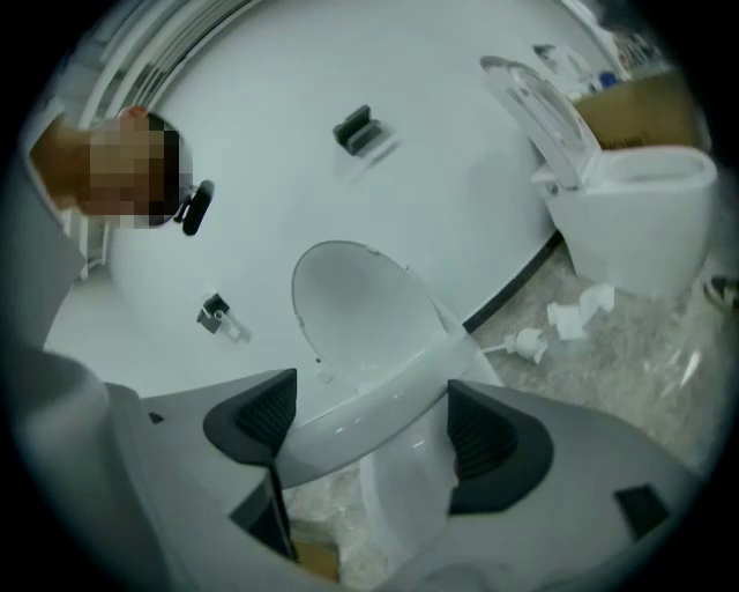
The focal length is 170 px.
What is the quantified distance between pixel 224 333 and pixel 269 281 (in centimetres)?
49.2

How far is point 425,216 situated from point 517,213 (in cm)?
48.0

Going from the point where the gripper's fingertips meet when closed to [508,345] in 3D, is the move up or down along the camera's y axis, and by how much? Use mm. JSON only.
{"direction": "down", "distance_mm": 166}

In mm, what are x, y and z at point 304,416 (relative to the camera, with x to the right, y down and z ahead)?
(-485, 903, 1063)

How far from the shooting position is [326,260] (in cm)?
44.4

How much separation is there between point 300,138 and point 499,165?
2.832ft

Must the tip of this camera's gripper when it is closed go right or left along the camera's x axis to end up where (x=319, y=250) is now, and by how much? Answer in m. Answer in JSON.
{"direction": "left", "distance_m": 0.129}

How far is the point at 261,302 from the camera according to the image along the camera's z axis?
77.0cm

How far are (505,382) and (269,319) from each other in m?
1.087

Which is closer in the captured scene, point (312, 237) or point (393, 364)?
point (393, 364)

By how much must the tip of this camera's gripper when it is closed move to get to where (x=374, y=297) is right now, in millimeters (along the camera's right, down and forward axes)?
(16, -39, 340)

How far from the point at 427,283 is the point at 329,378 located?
0.741 m

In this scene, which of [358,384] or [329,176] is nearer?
[358,384]

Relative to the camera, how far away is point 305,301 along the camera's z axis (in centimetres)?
46.9

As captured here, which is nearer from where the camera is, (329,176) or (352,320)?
(352,320)

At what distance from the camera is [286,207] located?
637mm

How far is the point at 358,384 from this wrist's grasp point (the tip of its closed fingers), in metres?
0.437

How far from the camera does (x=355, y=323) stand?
0.465 metres

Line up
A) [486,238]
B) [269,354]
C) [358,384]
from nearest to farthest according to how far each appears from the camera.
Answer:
1. [358,384]
2. [486,238]
3. [269,354]

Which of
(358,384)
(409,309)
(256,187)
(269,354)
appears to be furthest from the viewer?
(269,354)

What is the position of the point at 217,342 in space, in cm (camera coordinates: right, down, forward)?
(-94.9, 31.3, 85.2)

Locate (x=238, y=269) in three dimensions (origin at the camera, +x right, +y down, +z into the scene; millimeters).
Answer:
(-634, -106, 714)

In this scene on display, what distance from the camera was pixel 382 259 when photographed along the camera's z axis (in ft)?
1.392

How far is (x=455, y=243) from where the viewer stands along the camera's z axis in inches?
27.37

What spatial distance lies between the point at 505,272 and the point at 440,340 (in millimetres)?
624

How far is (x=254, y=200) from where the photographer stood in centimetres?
61.9

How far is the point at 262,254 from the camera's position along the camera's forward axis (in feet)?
2.286
